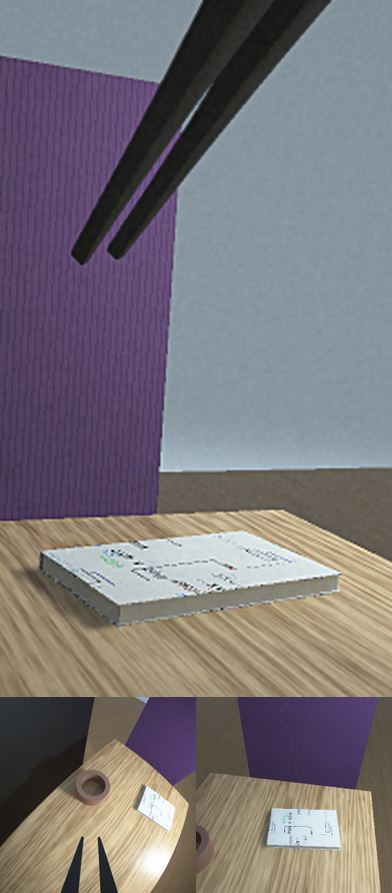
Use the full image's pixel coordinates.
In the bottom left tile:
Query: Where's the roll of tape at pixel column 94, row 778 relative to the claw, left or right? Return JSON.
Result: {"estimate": "right"}
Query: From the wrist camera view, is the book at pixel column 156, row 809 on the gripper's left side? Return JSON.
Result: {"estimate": false}
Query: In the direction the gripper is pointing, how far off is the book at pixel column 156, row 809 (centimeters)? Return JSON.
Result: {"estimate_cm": 24.4}
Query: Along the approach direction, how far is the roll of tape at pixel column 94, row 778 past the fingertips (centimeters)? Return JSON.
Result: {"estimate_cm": 26.9}
